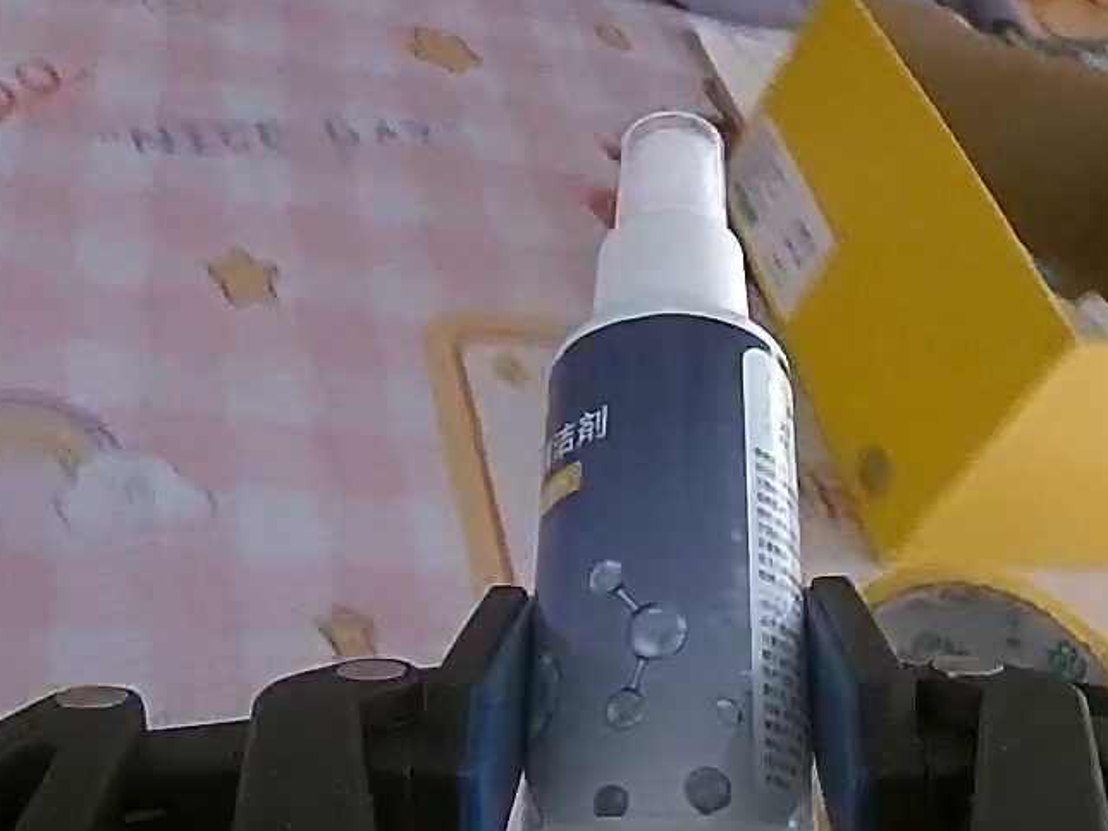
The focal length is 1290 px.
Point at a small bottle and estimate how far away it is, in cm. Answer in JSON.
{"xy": [671, 725], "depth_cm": 12.1}
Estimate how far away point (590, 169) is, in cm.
57.1
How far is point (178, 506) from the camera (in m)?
0.347
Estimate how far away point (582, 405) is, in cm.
15.3
